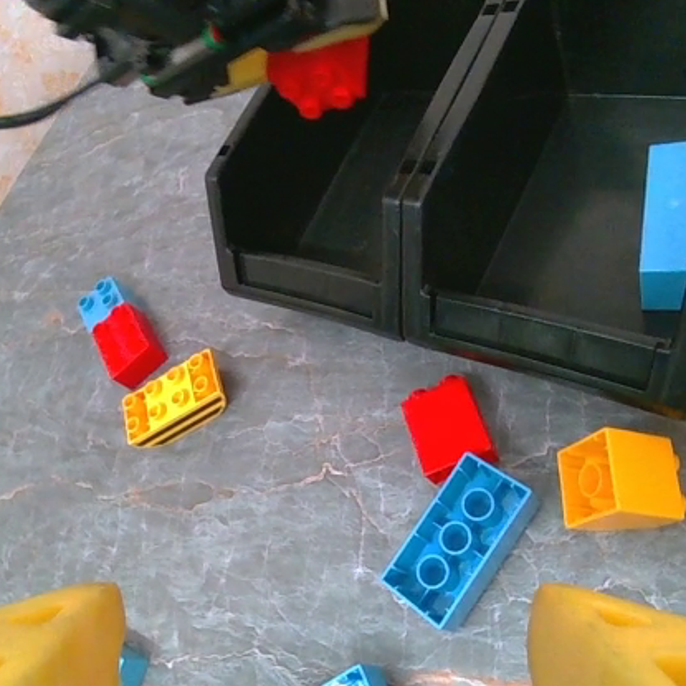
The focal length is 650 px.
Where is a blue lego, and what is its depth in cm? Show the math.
Position in the image: (680, 171)
Edges: (670, 310), (682, 143)
Size in pixels = √((682 − 670)² + (310 − 143)²) = 167 px
Actual size ≈ 6.9 cm
Distance from the camera = focal length × actual size ÷ size in pixels = 650 × 6.9 ÷ 167 = 26.9 cm
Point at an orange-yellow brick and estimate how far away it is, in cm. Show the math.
Position in the image: (174, 404)
Edges: (158, 377), (189, 430)
Size in pixels = √((189 − 158)² + (430 − 377)²) = 61 px
Actual size ≈ 3.6 cm
Distance from the camera = focal length × actual size ÷ size in pixels = 650 × 3.6 ÷ 61 = 38.4 cm
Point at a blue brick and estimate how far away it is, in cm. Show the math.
Position in the image: (478, 514)
Edges: (415, 609), (506, 475)
Size in pixels = √((506 − 415)² + (609 − 475)²) = 162 px
Actual size ≈ 6.5 cm
Distance from the camera = focal length × actual size ÷ size in pixels = 650 × 6.5 ÷ 162 = 26.1 cm
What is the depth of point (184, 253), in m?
0.442
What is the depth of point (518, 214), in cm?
32.7
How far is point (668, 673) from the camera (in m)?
0.069
